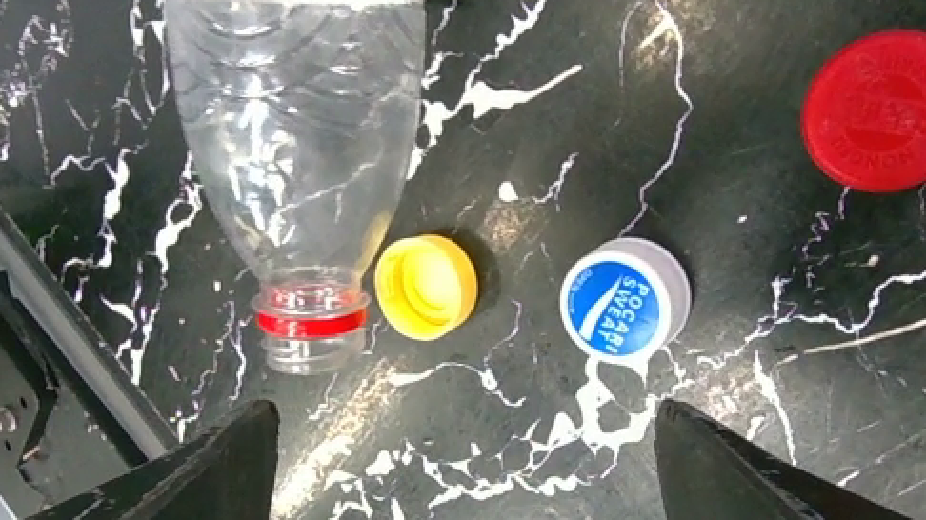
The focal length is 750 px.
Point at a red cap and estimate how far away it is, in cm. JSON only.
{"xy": [894, 103], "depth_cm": 14.5}
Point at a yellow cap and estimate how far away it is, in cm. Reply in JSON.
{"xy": [423, 275], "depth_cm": 22.5}
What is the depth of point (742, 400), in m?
0.191
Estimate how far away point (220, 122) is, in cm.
18.3
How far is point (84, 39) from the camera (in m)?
0.286
